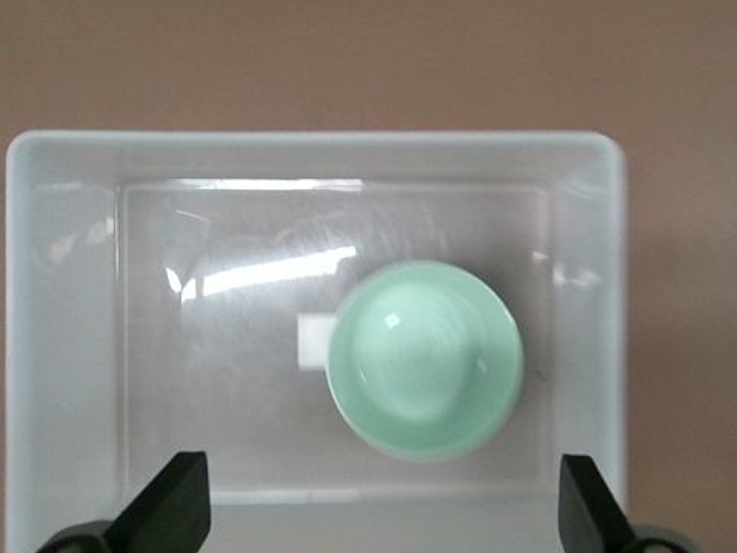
[request] Which lies at the greater depth: the point at (39, 439) or the point at (193, 536)?
[reply] the point at (39, 439)
[request] What depth does the camera see the point at (656, 527) at?
[reply] 40.8 cm
[request] Find the depth of the point at (288, 421).
[reply] 42.1 cm
[request] Based on this photo, what's the distance between the point at (656, 527) and the point at (39, 439)?
[reply] 40.3 cm
[request] Tell me the distance from the viewpoint to the point at (636, 167).
[reply] 40.5 cm
[request] Is the point at (716, 379) less than 60 cm out from the lens? Answer yes or no.
[reply] yes
